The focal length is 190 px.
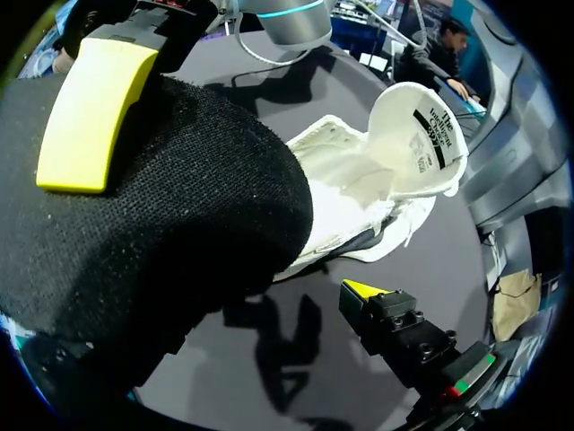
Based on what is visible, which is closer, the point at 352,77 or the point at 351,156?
the point at 351,156

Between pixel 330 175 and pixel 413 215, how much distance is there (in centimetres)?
9.7

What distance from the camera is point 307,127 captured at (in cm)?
27.0

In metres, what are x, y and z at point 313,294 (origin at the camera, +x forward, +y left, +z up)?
(0.182, -0.033, -0.082)

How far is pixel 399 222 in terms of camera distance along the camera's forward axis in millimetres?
155

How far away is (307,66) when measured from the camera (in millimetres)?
362

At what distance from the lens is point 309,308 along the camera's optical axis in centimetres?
17.7

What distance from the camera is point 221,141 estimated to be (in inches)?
2.23

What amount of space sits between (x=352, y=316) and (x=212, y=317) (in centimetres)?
14.7

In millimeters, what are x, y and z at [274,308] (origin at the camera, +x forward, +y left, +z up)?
(176, 6, -94)

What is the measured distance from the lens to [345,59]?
408 millimetres

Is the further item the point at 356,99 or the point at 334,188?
the point at 356,99

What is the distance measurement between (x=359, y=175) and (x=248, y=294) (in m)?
0.163

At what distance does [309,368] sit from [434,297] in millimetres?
184

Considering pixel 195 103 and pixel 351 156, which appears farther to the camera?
pixel 351 156

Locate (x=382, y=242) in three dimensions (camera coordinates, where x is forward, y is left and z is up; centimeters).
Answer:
(16.3, -9.8, -2.7)

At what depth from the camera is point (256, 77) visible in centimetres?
33.2

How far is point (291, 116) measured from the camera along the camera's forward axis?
10.97 inches

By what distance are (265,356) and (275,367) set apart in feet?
0.055

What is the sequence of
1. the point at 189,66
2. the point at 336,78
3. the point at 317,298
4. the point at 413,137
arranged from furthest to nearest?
the point at 189,66 > the point at 336,78 > the point at 317,298 > the point at 413,137

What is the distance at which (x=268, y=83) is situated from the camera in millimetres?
322

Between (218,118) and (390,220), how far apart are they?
0.153m

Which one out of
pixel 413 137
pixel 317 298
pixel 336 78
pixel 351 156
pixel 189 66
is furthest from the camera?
pixel 189 66
